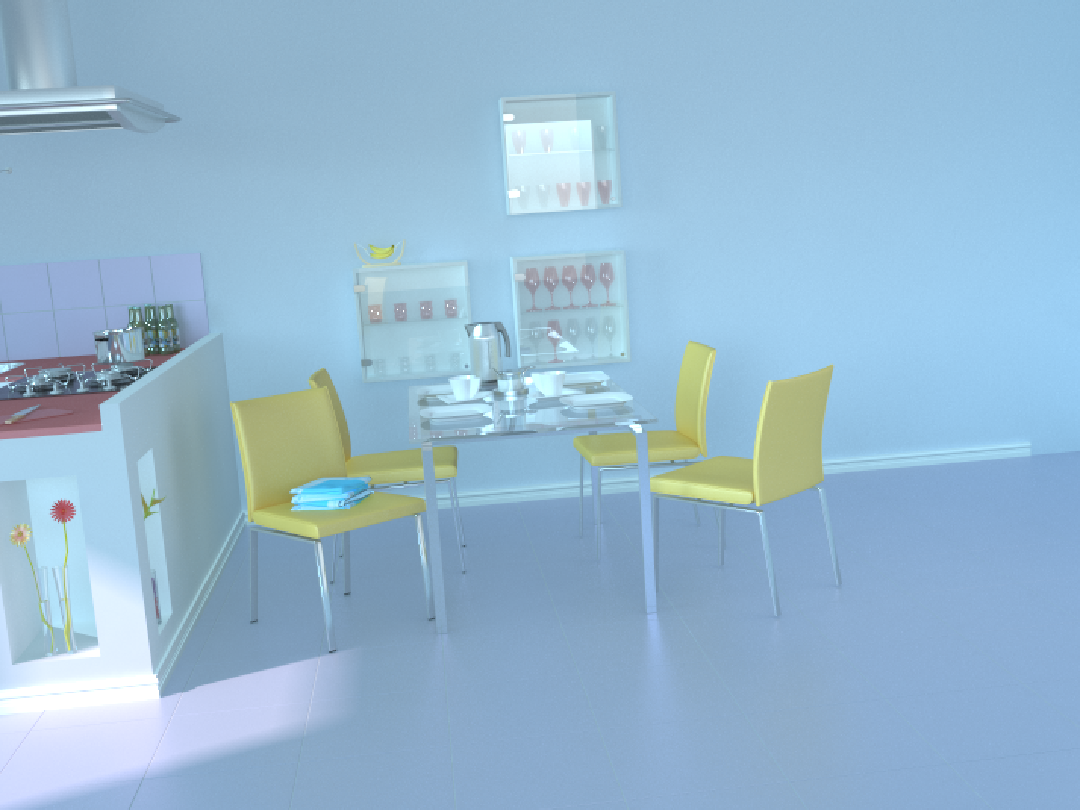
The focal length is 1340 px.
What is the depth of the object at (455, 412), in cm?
422.7
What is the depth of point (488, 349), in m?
4.865
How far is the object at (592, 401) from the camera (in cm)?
428.4
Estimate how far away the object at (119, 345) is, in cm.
453.1
